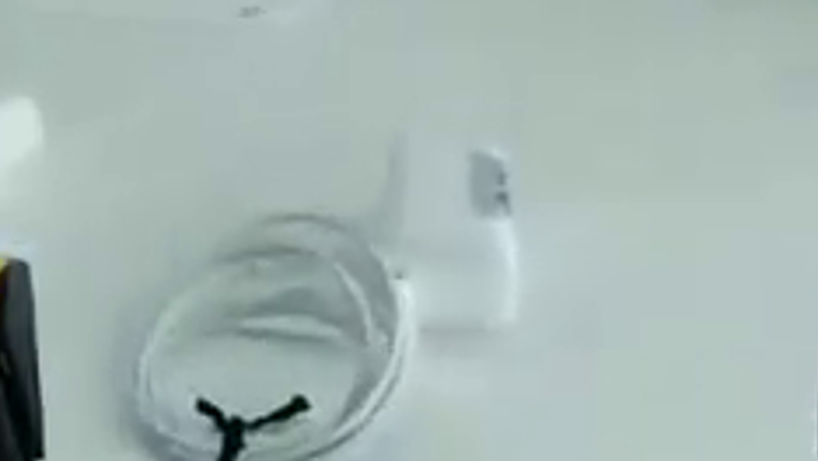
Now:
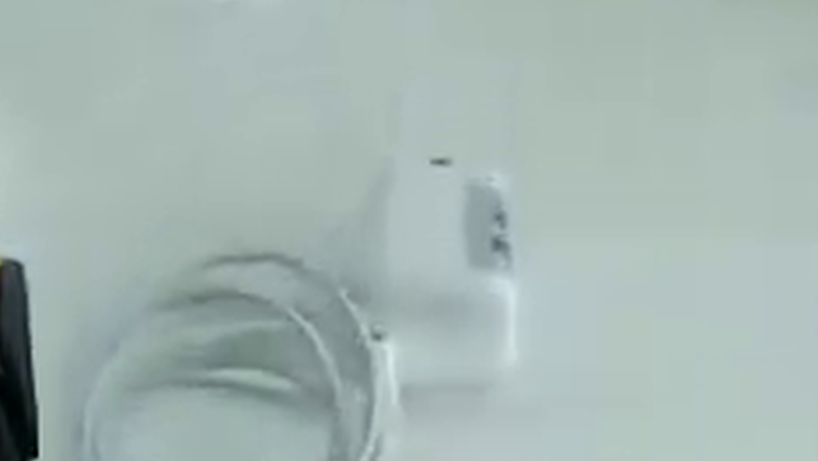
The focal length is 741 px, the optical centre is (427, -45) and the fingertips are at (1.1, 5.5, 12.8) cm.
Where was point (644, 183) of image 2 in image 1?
[635, 165]
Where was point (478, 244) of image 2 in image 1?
[482, 199]
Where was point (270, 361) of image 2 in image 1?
[304, 306]
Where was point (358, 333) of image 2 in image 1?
[382, 274]
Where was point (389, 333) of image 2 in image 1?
[409, 276]
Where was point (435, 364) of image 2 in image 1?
[448, 310]
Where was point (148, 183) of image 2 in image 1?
[187, 175]
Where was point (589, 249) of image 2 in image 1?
[584, 219]
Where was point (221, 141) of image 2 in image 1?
[253, 138]
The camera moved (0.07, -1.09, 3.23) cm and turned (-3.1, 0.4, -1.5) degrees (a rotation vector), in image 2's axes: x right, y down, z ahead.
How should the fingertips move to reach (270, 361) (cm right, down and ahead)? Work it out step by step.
In image 1: (304, 306)
Lens distortion: too large to triangulate
Estimated depth ≈ 15.2 cm
Right of the camera ≈ -3.7 cm
Down from the camera ≈ 9.5 cm
From the fingertips = (right, down, depth) − fingertips = (-3.7, 9.5, 15.2) − (1.1, 5.5, 12.8) = (-4.8, 4.0, 2.4) cm
Is that point where the fingertips would close? no
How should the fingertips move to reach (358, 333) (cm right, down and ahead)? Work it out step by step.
In image 1: (382, 274)
Lens distortion: too large to triangulate
Estimated depth ≈ 13.7 cm
Right of the camera ≈ -1.4 cm
Down from the camera ≈ 7.7 cm
From the fingertips = (right, down, depth) − fingertips = (-1.4, 7.7, 13.7) − (1.1, 5.5, 12.8) = (-2.5, 2.2, 0.9) cm
Is that point where the fingertips would close? no
